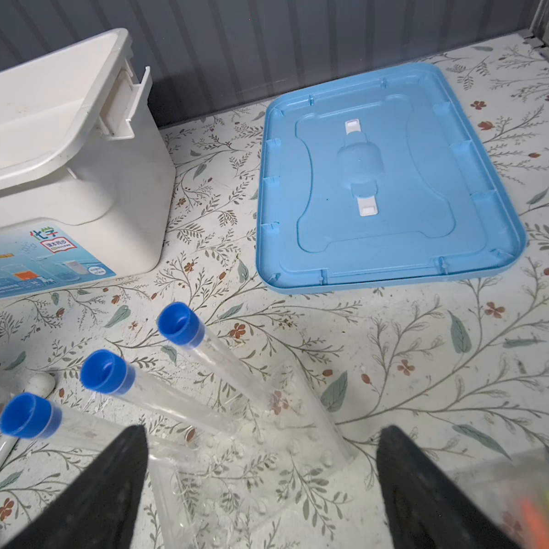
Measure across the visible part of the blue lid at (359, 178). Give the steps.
Actual span ≈ 25.4 cm
Edges: (260, 187), (492, 166)
Span in the image = √((492 - 260)² + (187 - 166)²) = 233 px
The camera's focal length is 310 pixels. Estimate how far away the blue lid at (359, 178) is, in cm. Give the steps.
Depth = focal length × actual span / span in the image = 310 × 25.4 / 233 = 33.8 cm
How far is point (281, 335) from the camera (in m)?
0.293
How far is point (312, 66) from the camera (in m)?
0.522
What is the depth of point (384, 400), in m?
0.241
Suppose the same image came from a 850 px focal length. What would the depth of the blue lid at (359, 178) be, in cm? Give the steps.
Depth = focal length × actual span / span in the image = 850 × 25.4 / 233 = 92.7 cm
